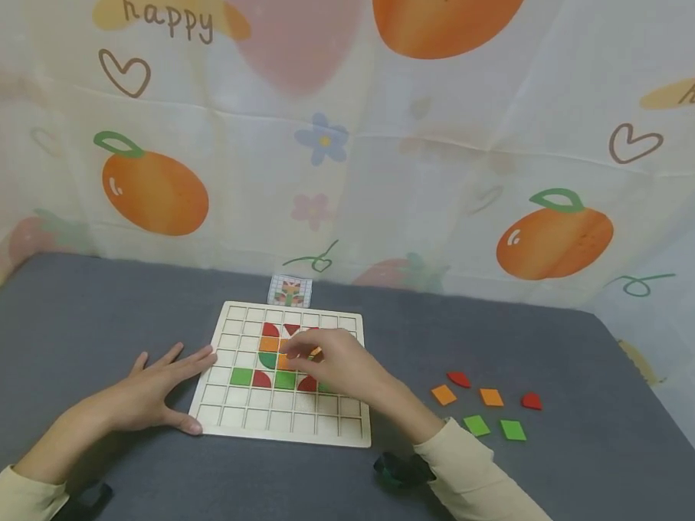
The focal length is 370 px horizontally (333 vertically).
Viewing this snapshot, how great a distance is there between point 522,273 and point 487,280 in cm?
5.4

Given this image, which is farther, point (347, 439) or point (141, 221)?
point (141, 221)

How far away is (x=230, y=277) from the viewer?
63.3 centimetres

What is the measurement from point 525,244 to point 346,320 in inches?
12.23

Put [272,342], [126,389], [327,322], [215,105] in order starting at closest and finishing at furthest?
[126,389] < [215,105] < [272,342] < [327,322]

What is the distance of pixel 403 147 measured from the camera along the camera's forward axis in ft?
1.588

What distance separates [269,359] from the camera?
51.0 cm

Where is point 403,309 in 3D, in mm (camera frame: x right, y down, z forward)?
(96, 94, 655)

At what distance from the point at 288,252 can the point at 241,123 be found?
0.240 m

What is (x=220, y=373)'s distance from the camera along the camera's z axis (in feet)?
1.568

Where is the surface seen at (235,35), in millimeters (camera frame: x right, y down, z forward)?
(-116, -258, 374)

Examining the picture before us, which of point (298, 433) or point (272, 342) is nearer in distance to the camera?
point (298, 433)

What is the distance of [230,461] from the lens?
1.337 ft

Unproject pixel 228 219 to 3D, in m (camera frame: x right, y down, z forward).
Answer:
(-0.185, -0.071, 0.560)

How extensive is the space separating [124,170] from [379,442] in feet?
1.710

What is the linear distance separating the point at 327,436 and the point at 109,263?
0.484 meters

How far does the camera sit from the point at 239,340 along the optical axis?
526 mm

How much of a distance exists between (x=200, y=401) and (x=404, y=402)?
0.251 meters

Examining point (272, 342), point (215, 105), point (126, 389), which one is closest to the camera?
point (126, 389)

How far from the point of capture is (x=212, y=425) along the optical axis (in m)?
0.427

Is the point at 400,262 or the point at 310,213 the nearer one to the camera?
the point at 310,213

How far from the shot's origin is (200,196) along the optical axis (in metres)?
0.519

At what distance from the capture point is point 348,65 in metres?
0.399
